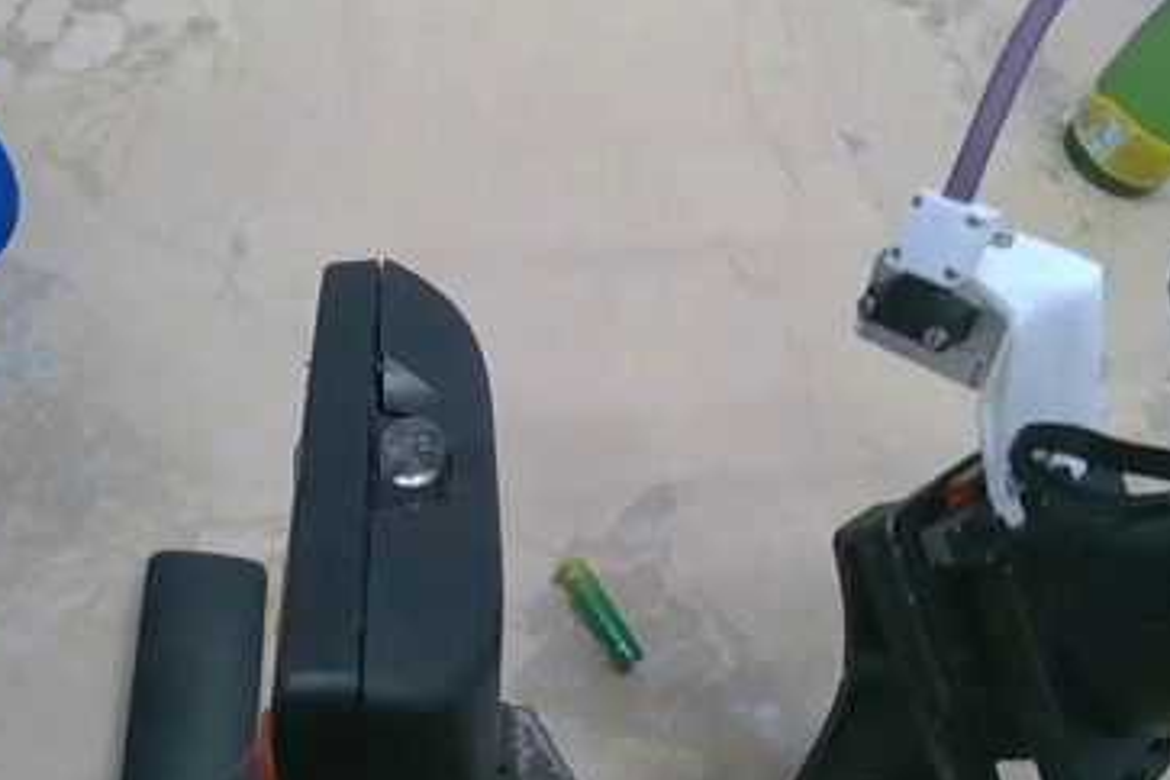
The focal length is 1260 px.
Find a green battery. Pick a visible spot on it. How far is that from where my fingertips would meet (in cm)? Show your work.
Where the fingertips would meet: pixel (421, 724), depth ≈ 14.8 cm
Green battery: pixel (575, 572), depth ≈ 43.9 cm
Forward = object depth − fingertip depth = 43.9 − 14.8 = 29.1 cm
Right of the fingertips ≈ 3.7 cm
Down from the fingertips ≈ -0.5 cm
Total distance = √(forward² + right² + down²) = √(29.1² + 3.7² + (-0.5)²) = 29.3 cm
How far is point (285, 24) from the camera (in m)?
0.562
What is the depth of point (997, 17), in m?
0.751
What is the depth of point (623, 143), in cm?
58.5
